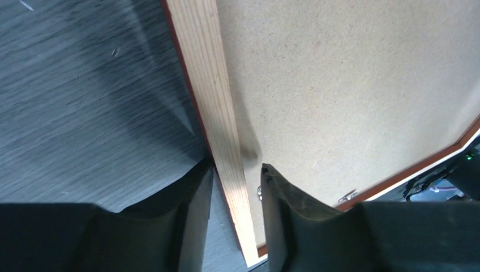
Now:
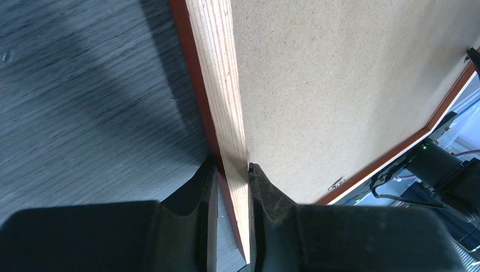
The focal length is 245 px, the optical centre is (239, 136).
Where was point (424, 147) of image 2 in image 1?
[469, 158]
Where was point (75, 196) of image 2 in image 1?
[141, 171]
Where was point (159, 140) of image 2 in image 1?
moved
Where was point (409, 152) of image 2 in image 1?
[449, 163]
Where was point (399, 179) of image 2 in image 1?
[437, 190]
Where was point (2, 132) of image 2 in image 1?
[100, 112]
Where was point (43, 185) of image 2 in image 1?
[120, 159]
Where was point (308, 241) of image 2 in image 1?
on the gripper
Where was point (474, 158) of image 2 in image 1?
out of view
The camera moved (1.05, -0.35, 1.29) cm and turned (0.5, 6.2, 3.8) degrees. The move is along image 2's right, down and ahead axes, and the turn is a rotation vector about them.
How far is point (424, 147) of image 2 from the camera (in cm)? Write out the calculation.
Same point in image 1: (469, 158)
Lens distortion: small
Corrected for the turn = (469, 158) rotated by (-0.5, -6.2, -3.8) degrees = (425, 145)
Shift in y = 145 - 147 = -2 px, too small to triangulate
Depth by eye ~ 41.4 cm
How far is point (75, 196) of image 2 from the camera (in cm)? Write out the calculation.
Same point in image 1: (141, 171)
Lens distortion: small
Corrected for the turn = (141, 171) rotated by (-0.5, -6.2, -3.8) degrees = (111, 183)
Shift in x = 111 - 75 = 36 px
Pixels from centre = 111 - 239 = -128 px
Depth = (focal length * move right - pixels from centre * move ahead) / shift = (245 * 1.05 - (-128) * 1.29) / 36 = (257.25 - (-165.12)) / 36 = 422.37 / 36 = 11.7 cm
